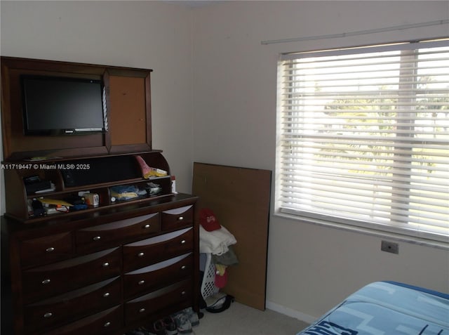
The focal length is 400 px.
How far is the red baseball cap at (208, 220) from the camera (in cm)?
332.8
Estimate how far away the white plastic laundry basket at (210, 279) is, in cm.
328.7
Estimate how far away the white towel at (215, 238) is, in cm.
321.9
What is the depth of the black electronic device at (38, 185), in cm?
236.3
